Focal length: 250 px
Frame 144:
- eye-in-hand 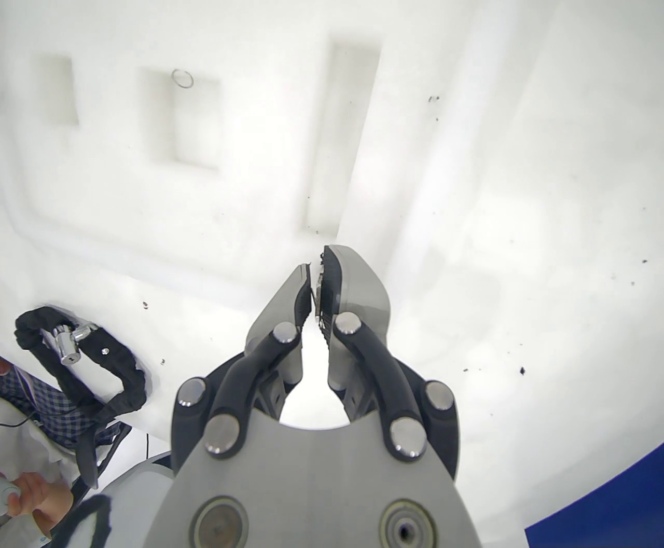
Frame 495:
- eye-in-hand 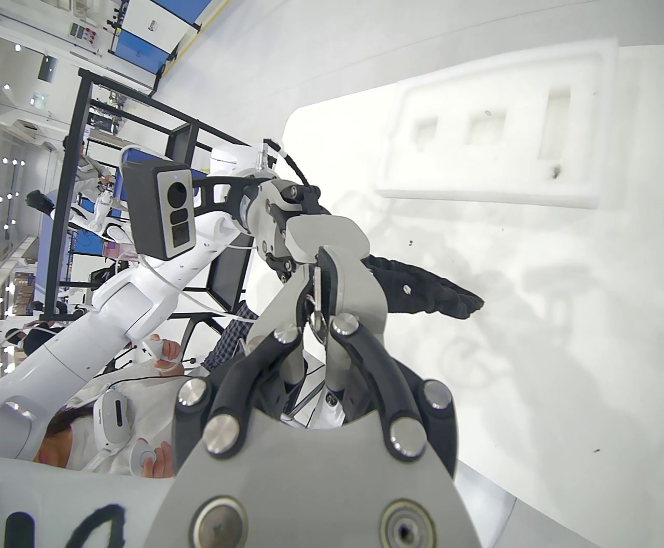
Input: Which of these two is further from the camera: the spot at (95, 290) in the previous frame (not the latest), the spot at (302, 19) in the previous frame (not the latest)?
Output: Probably the spot at (95, 290) in the previous frame (not the latest).
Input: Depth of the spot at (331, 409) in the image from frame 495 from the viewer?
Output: Roughly 31.8 in.
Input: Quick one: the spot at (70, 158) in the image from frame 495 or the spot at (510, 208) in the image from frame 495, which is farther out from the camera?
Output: My answer is the spot at (70, 158) in the image from frame 495.
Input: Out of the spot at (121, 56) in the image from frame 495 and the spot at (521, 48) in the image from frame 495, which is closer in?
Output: The nearer one is the spot at (521, 48) in the image from frame 495.
